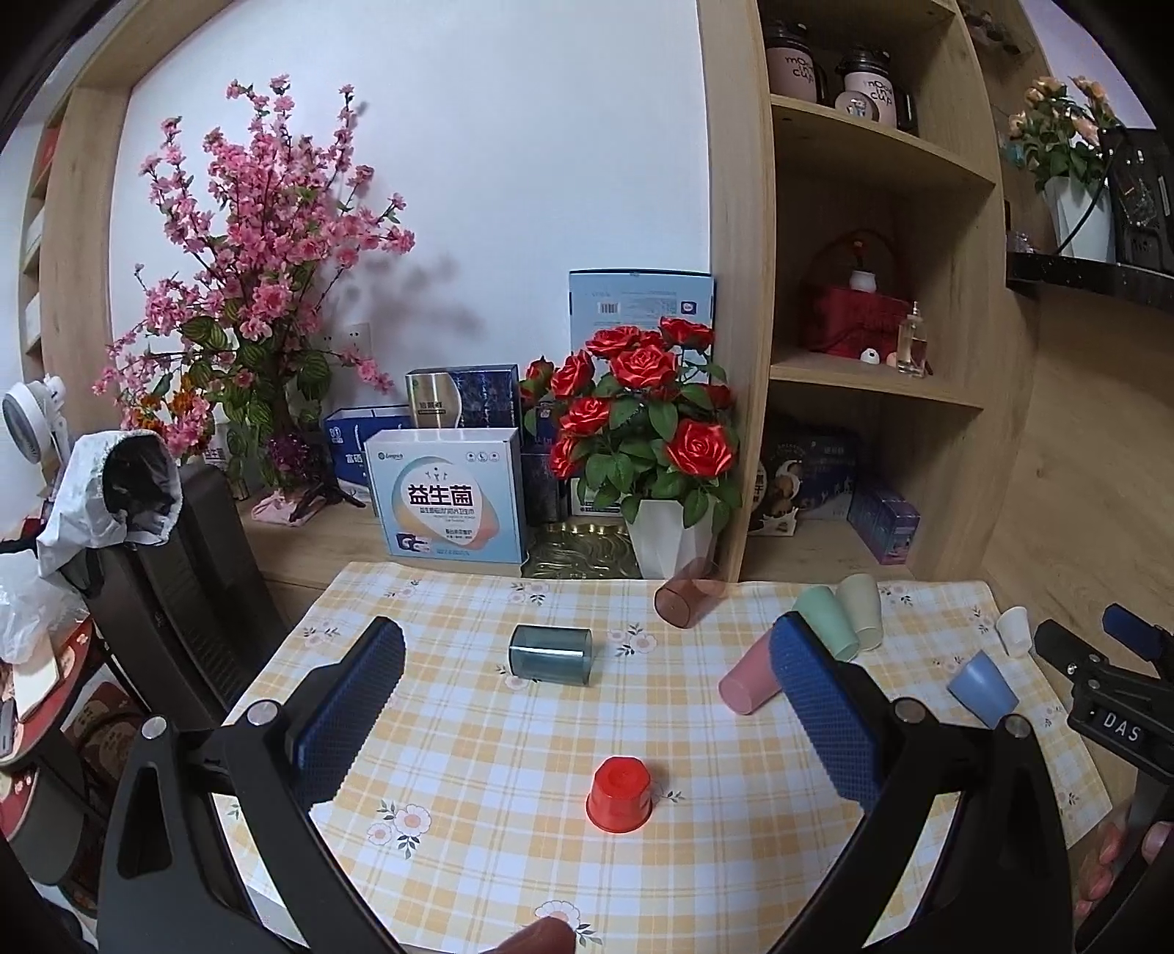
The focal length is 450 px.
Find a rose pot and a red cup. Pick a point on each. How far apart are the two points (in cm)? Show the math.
Rose pot: at (661, 529), depth ~ 65.2 cm
Red cup: at (618, 795), depth ~ 32.2 cm
Gap in the image plane ~ 21.9 cm
Depth gap = 65.2 - 32.2 = 33.0 cm
Total distance = sqrt(gap in the image plane**2 + depth gap**2) = sqrt(21.9**2 + 33.0**2) = 39.6 cm
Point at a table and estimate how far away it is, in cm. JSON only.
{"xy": [470, 742], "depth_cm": 43.6}
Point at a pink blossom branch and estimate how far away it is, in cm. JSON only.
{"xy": [250, 243], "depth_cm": 55.8}
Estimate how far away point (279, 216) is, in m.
0.685
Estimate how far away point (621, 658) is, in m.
0.564
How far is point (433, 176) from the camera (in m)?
0.775
